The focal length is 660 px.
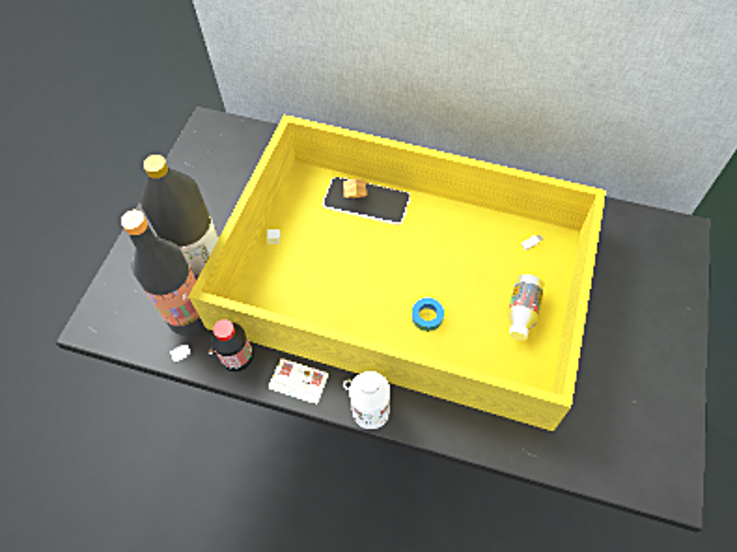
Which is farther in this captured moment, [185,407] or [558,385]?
[185,407]

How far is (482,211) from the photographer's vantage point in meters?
1.251

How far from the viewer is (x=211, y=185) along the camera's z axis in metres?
1.301

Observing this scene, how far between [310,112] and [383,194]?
0.348 m

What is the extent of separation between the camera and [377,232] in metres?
1.235

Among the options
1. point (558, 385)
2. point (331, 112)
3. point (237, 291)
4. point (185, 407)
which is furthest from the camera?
point (185, 407)

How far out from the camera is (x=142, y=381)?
1.930 m

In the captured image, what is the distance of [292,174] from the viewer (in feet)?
4.284

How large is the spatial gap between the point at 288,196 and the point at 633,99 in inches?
26.48

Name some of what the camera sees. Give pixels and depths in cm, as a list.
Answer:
- bottle [370, 400]: 96.9 cm

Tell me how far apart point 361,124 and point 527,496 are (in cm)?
105.1

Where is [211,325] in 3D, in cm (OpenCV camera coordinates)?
(-26.4, 8.2, 112.9)

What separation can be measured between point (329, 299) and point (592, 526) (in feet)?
3.369

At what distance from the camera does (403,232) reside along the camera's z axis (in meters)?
1.233

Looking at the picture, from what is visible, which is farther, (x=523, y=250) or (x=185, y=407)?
(x=185, y=407)

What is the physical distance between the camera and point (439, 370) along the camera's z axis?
981mm

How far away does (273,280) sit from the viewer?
1.191 m

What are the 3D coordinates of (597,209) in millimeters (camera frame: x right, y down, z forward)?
(390, -113, 1106)
